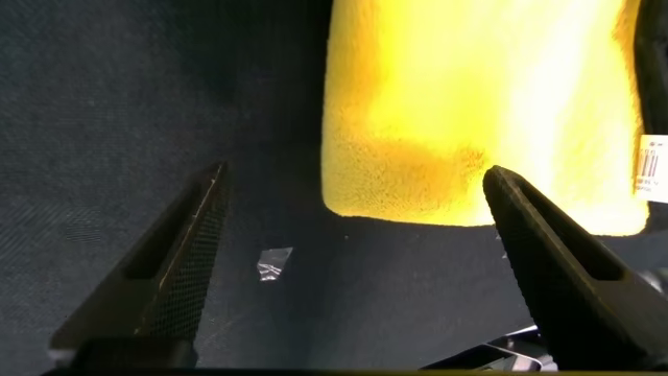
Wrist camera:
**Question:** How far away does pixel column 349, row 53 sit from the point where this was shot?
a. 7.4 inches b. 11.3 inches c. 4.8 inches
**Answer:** c

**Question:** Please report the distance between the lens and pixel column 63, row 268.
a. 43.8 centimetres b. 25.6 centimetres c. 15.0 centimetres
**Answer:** c

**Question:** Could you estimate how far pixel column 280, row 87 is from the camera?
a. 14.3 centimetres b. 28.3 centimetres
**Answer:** a

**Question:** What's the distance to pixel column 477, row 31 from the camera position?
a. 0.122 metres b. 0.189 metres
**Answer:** a

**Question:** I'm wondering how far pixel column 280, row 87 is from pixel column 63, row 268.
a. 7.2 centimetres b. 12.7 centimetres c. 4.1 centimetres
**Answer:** b

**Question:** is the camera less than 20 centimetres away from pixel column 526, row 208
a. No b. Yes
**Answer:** b

